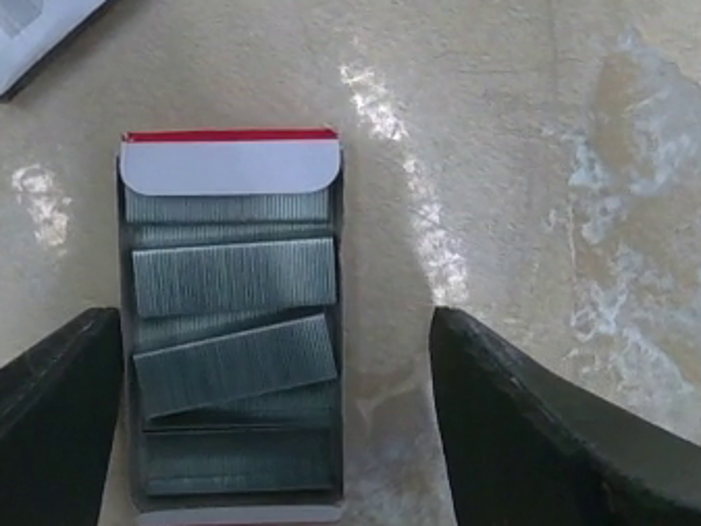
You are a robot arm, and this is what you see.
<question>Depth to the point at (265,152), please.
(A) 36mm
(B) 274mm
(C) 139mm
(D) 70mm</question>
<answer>C</answer>
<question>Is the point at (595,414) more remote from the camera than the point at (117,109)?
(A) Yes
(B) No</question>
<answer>B</answer>
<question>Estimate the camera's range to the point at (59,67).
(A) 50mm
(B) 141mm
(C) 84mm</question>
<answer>B</answer>
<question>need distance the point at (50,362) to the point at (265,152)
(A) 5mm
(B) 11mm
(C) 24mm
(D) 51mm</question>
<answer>D</answer>
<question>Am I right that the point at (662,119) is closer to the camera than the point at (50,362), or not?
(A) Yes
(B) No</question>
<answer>B</answer>
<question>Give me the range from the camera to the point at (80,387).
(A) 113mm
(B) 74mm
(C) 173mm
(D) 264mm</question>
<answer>A</answer>
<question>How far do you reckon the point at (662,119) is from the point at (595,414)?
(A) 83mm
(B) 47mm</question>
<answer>A</answer>
